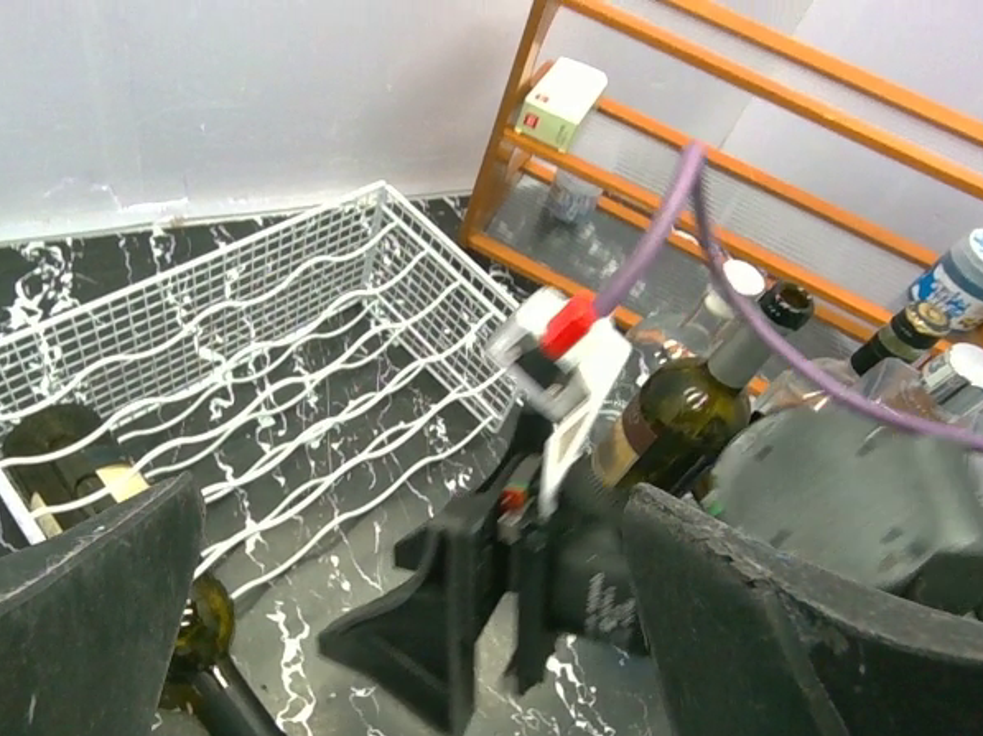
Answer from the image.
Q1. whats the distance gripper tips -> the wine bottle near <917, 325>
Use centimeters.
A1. 43

